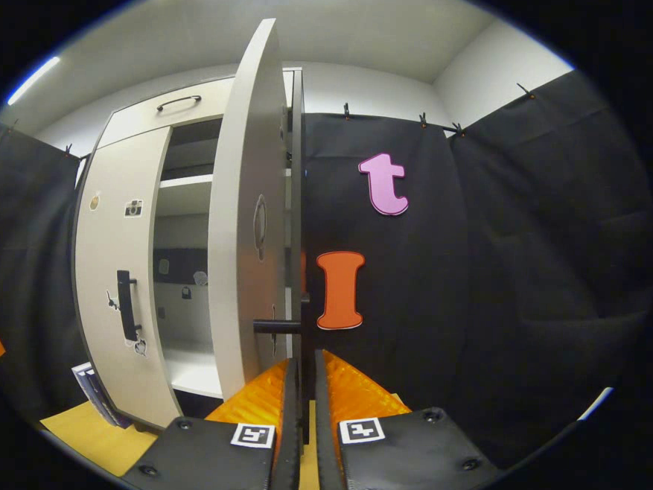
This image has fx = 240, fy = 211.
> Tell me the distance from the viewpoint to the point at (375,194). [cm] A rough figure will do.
Close to 42 cm.
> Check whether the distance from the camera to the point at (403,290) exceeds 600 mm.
no
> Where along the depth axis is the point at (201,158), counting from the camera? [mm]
The camera is 286 mm from the point at (201,158).
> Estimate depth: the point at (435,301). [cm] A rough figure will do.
40 cm from the camera.
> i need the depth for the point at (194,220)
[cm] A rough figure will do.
I'd say 33 cm.
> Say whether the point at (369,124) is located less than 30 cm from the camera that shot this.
no
